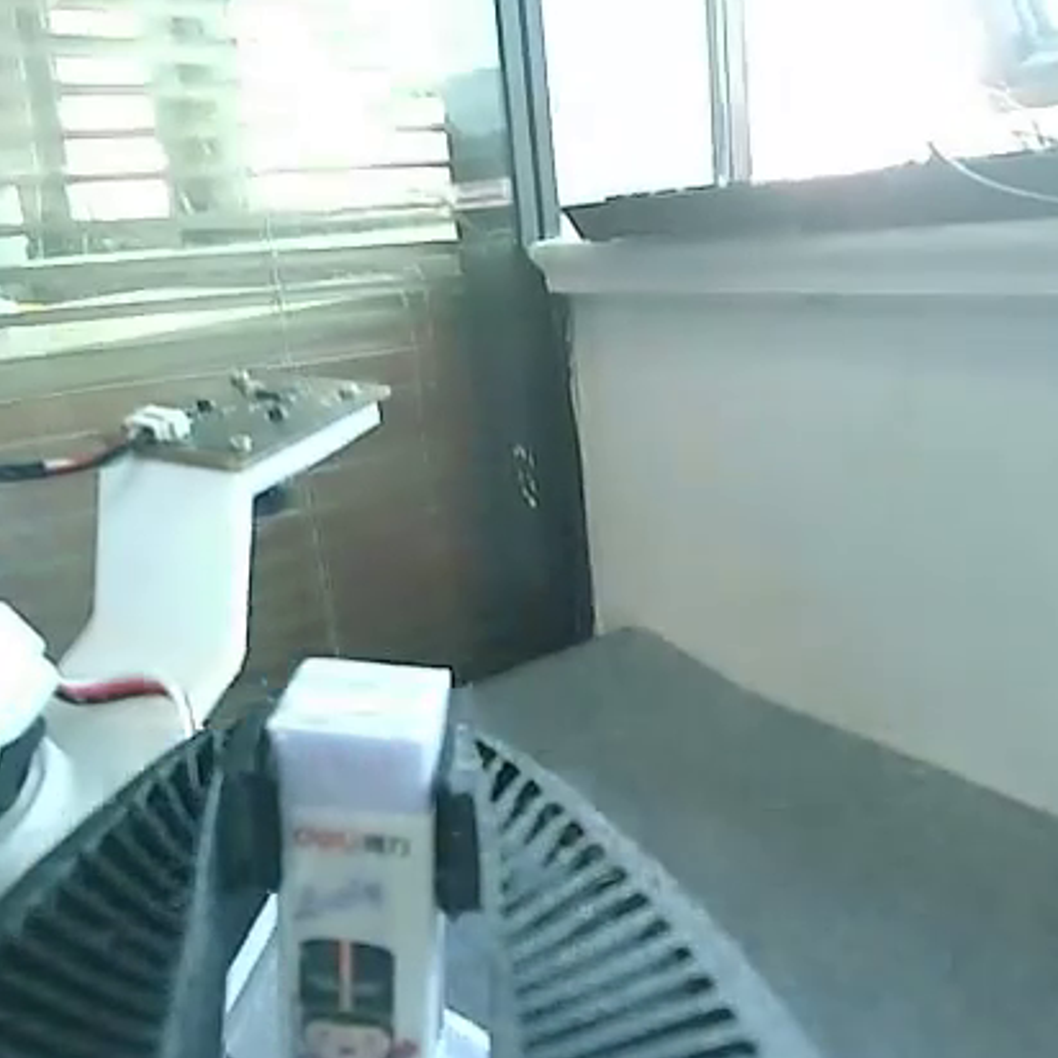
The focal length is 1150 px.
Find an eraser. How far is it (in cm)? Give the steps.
Location: (353, 912)
Opposite edges: (280, 899), (437, 902)
Span in pixels = √((437 − 280)² + (902 − 899)²) = 157 px
Actual span ≈ 1.6 cm
Depth = focal length × actual span ÷ span in pixels = 1150 × 1.6 ÷ 157 = 11.7 cm
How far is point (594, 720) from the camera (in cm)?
69.4
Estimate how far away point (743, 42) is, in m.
0.822
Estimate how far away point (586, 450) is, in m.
0.792
